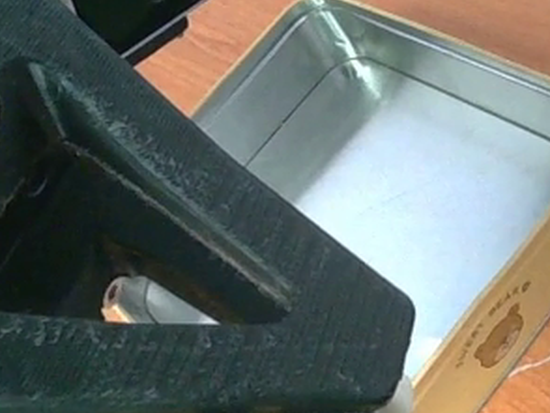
1. which is nearer, point [348, 279] or point [317, 182]
Tell me briefly.
The nearer one is point [348, 279].
2. which is nearer, point [494, 260] or point [300, 75]
Tell me briefly.
The nearer one is point [494, 260].
3. which is nearer, point [524, 378] or point [25, 260]
Tell me briefly.
The nearer one is point [25, 260].
4. What's the z-distance of point [103, 58] from the camera? [metres] Tell me briefly.
The depth is 0.101 m.
